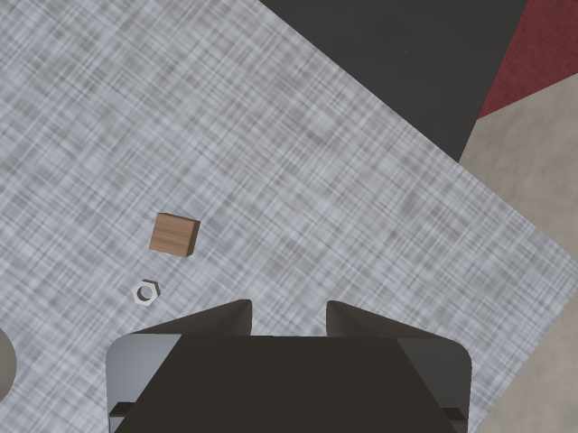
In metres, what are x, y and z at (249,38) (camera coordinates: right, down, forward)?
(-0.029, -0.133, 0.274)

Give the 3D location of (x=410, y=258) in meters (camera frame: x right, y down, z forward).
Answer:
(0.093, 0.032, 0.282)

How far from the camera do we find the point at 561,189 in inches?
25.23

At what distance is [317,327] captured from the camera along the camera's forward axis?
276 millimetres

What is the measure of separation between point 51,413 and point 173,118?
22.9cm

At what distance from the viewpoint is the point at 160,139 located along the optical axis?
0.880ft

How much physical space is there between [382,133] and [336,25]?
0.295 feet

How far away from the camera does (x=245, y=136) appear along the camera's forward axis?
0.895 feet

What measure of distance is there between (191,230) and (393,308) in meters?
0.161

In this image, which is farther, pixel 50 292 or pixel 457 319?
pixel 457 319

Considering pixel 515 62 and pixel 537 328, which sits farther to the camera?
pixel 515 62

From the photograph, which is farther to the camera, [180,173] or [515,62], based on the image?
[515,62]

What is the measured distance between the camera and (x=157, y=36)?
0.269 meters

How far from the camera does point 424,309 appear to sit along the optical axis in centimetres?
28.2

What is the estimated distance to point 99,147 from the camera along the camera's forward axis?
10.43 inches

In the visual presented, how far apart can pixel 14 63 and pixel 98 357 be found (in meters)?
0.219

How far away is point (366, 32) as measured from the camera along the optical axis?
281 millimetres

